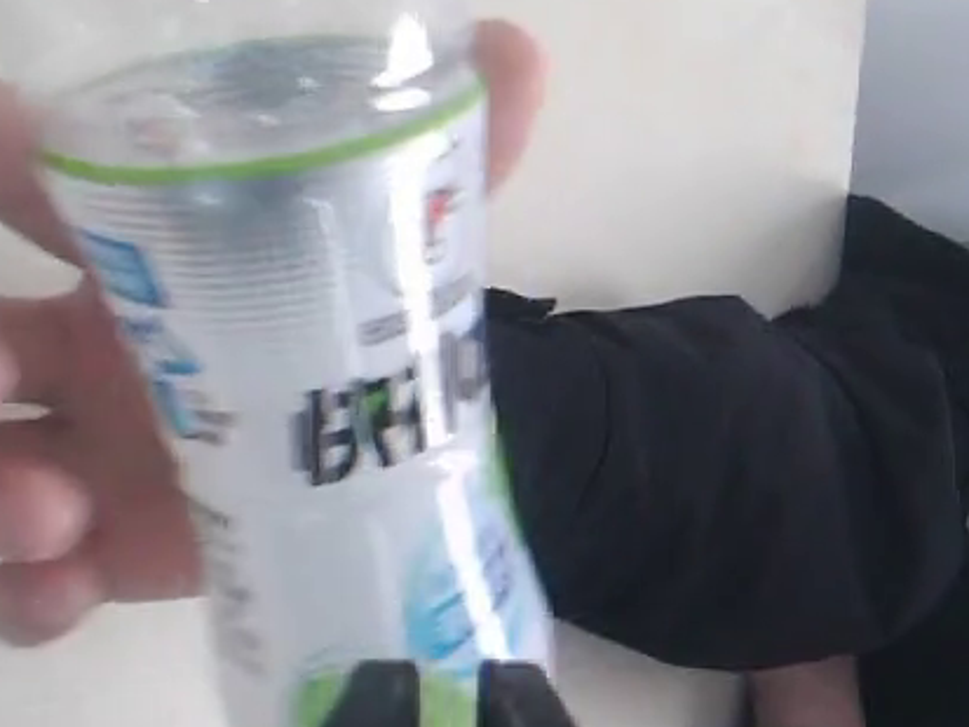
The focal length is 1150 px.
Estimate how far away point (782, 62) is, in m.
0.613
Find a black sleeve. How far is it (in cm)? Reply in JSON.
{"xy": [737, 488], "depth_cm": 43.2}
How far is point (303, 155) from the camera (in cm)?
13.1
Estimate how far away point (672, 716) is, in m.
0.550
